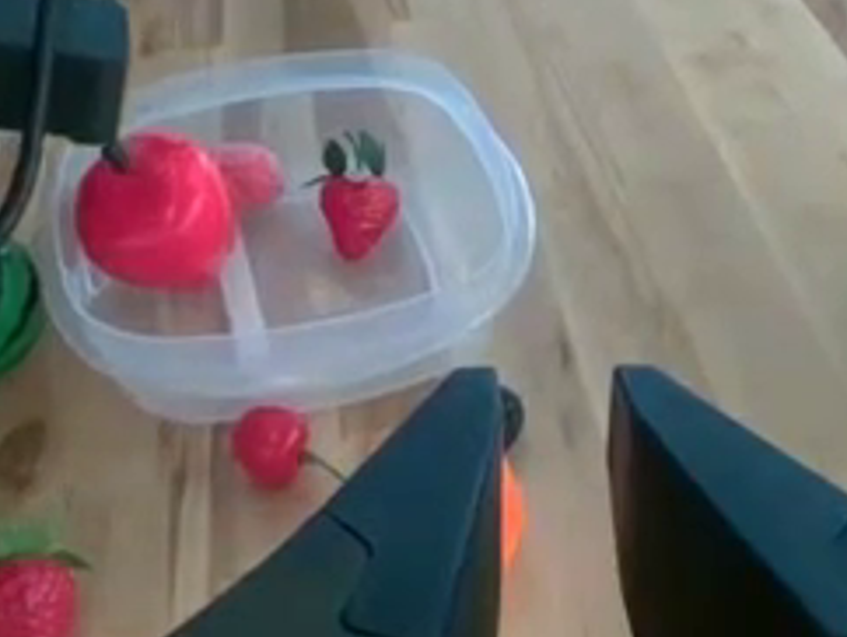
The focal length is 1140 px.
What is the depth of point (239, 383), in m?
0.371
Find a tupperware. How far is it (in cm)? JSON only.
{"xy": [299, 236], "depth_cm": 46.5}
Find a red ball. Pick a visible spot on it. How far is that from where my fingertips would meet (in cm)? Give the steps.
Where the fingertips would meet: at (568, 411), depth ≈ 10.9 cm
Red ball: at (152, 215), depth ≈ 41.2 cm
Ahead = object depth - fingertip depth = 41.2 - 10.9 = 30.3 cm
Right of the fingertips ≈ -12.2 cm
Down from the fingertips ≈ -2.0 cm
Total distance = sqrt(ahead^2 + right^2 + down^2) = sqrt(30.3^2 + (-12.2)^2 + (-2.0)^2) = 32.7 cm
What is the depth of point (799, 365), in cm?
41.4
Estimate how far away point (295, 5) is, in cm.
62.7
